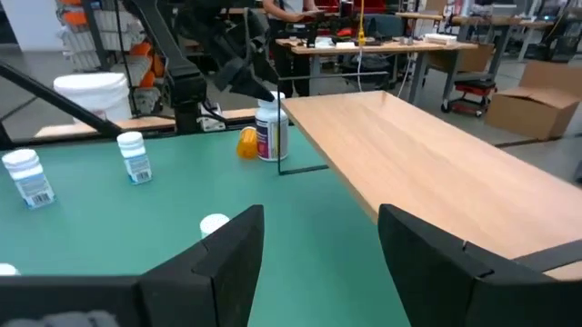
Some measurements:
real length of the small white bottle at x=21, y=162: 3.5 in
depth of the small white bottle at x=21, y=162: 16.8 in
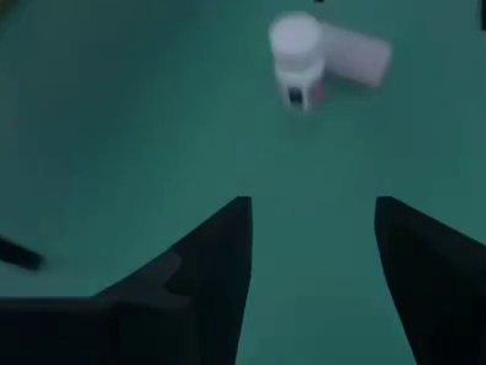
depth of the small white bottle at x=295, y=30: 10.3 in
